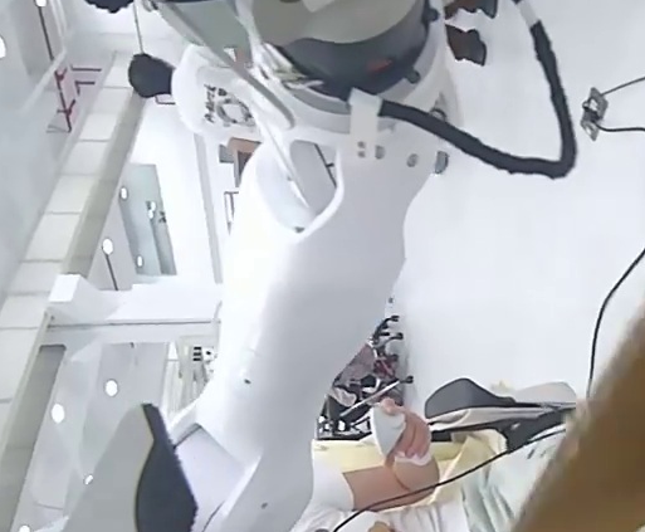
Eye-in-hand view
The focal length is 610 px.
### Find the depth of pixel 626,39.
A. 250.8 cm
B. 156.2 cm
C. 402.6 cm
B. 156.2 cm

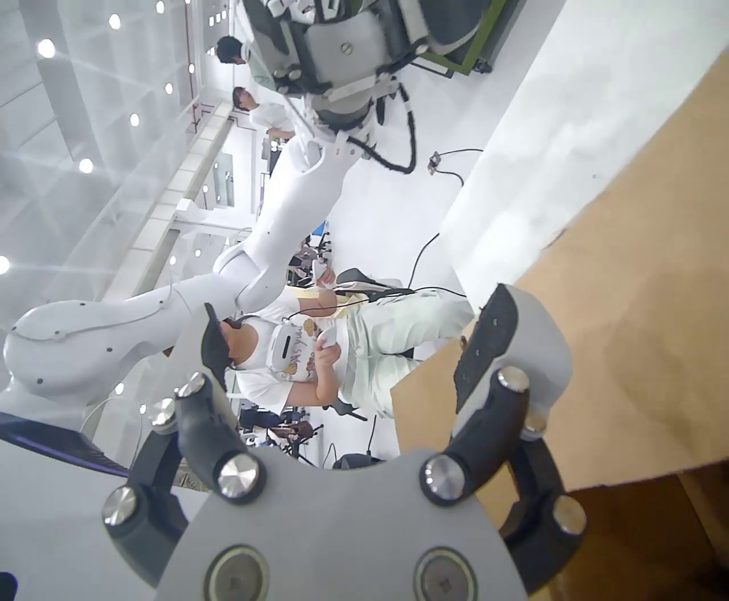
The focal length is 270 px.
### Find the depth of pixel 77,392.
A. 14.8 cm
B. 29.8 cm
B. 29.8 cm

